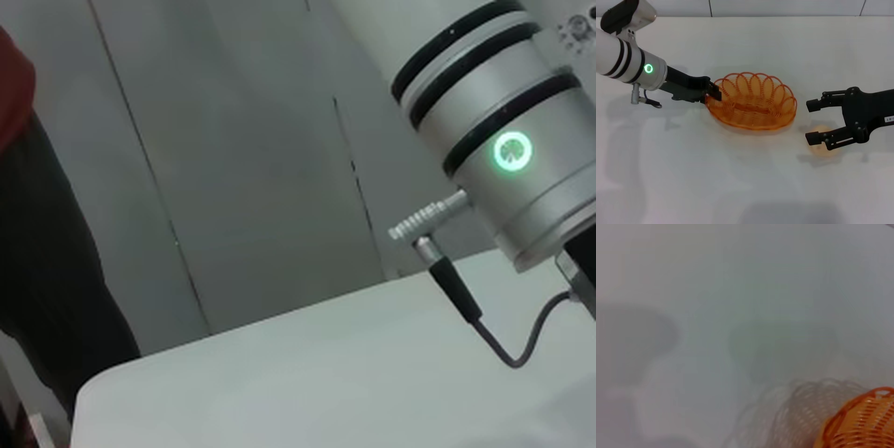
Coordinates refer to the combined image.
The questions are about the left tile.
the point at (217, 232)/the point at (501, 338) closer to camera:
the point at (501, 338)
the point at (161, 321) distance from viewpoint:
221 centimeters
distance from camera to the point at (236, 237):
218 centimeters
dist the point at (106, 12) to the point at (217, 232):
46 centimeters
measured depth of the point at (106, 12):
198 centimeters
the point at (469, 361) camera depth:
66 centimeters
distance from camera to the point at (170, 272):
218 centimeters
